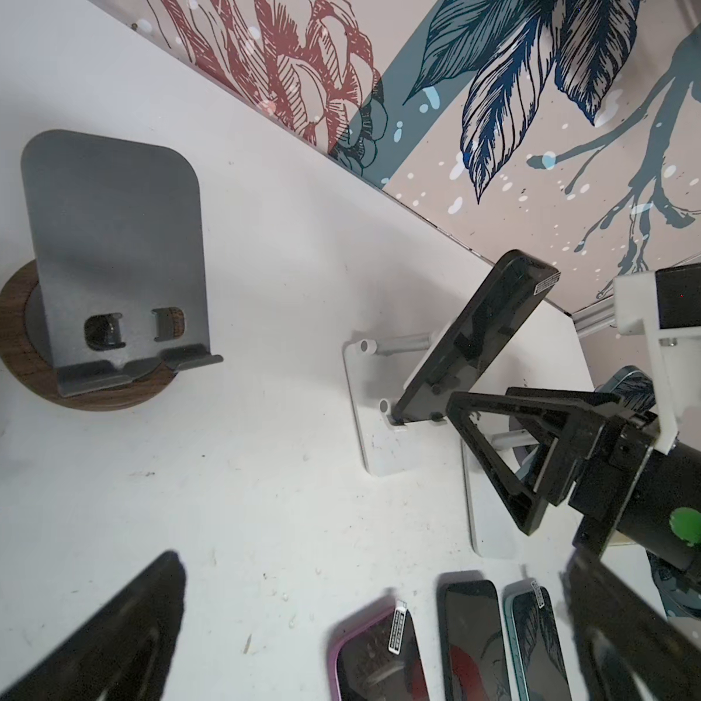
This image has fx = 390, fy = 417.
Question: distance gripper fingertips→the pink-edged phone @ 372,658? Use centimeters. Tell me briefly.
Answer: approx 21.5 centimeters

